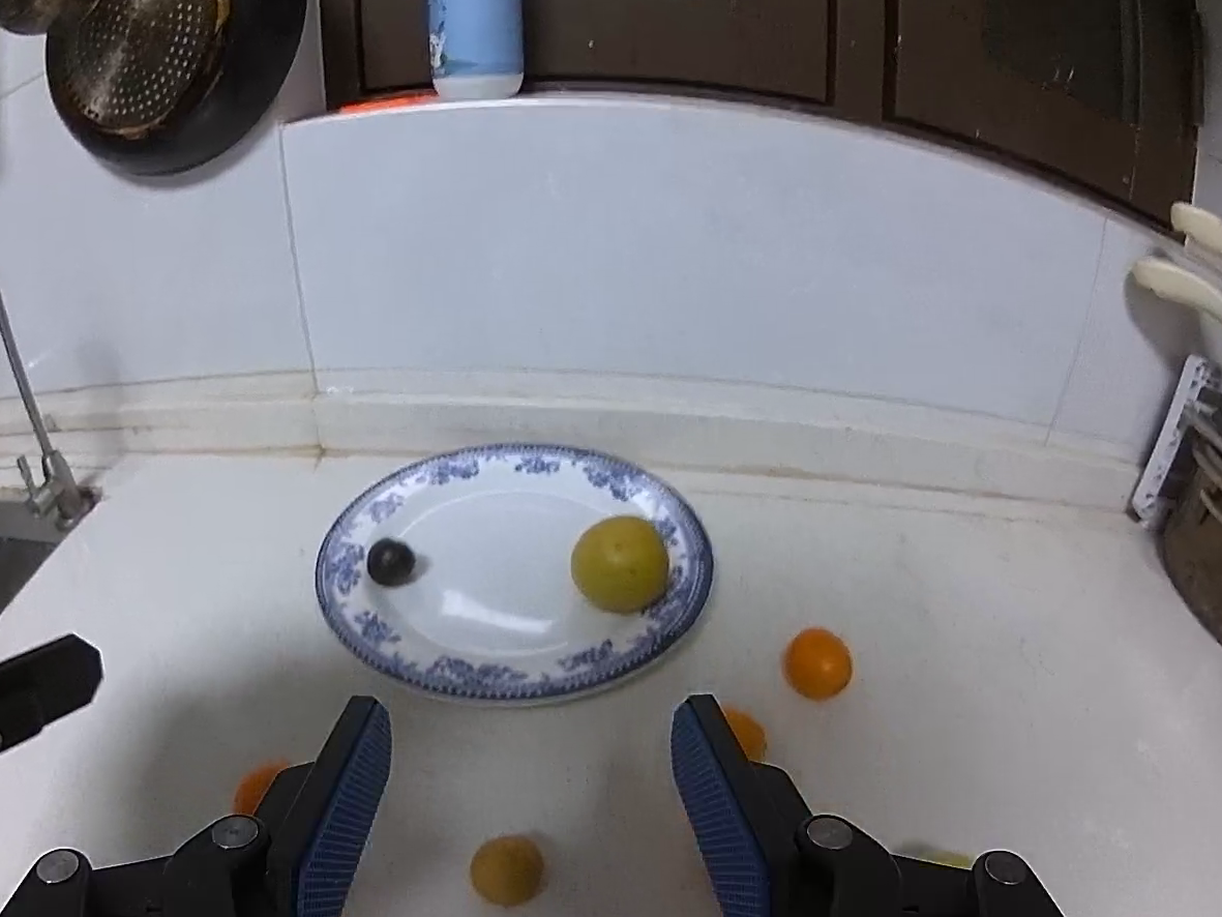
**Question:** An instruction says 'move ___ from the faucet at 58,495 to reach the small dark fruit at 392,565' in the camera's view. Which word would make it wrong, right or left?
Options: right | left
**Answer:** left

**Question:** Which way, left or right in the camera view, would the small dark fruit at 392,565 need to slide to close the horizontal gap with the faucet?
Options: right | left
**Answer:** left

